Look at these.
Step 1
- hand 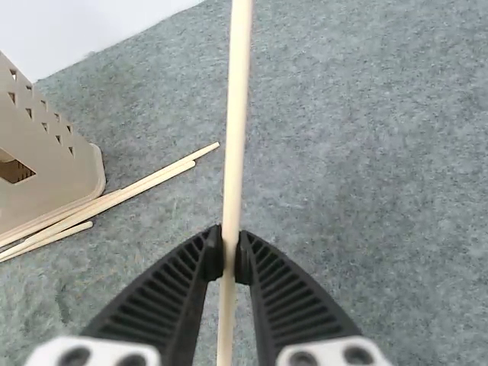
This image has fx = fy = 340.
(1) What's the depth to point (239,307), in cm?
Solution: 24.5
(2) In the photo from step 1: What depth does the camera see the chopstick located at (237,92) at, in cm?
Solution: 10.8
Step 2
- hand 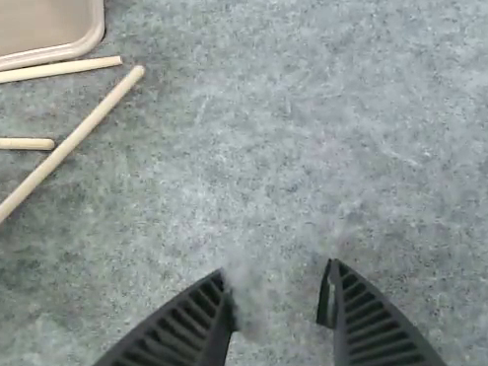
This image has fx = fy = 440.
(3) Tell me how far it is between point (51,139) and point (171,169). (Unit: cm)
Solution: 6.5
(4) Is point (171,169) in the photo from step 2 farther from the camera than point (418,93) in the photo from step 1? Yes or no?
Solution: No.
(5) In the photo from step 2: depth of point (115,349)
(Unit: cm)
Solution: 9.7
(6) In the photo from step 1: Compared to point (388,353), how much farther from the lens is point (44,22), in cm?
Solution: 16.7
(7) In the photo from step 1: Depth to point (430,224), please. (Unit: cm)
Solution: 24.7
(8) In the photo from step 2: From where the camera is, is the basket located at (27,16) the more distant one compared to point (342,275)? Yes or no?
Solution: Yes.
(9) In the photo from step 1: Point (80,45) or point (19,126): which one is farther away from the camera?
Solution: point (80,45)
